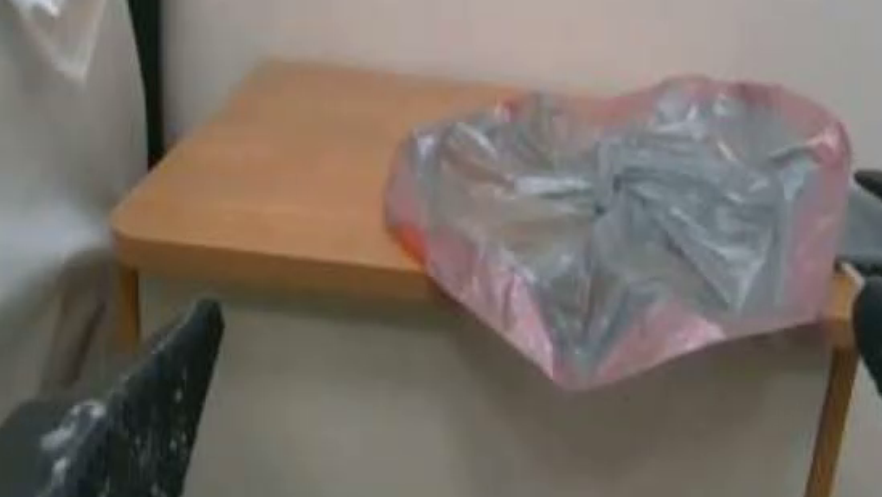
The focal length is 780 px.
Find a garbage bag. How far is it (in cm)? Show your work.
Location: (638, 251)
Edge pixels: (434, 278), (848, 155)
Span in pixels = sqrt((848 - 434)^2 + (278 - 155)^2) = 432 px
Real span: about 20.9 cm
Depth = focal length * real span / span in pixels = 780 * 20.9 / 432 = 37.7 cm
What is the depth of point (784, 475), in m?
0.446
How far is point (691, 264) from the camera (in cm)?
38.1
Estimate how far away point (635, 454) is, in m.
0.441
